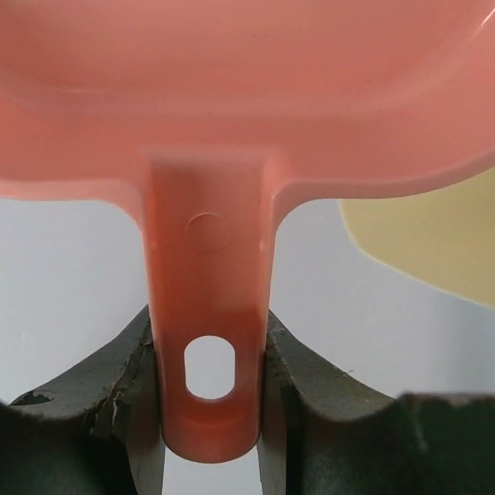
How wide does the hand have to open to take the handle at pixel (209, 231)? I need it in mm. Around 26 mm, I'd say.
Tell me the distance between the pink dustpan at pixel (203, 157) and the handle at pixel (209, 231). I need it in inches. Just about 0.6 in.
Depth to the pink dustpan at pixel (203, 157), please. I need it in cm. Roughly 9.1 cm.
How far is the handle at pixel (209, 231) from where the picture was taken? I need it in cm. Depth: 9.6 cm.
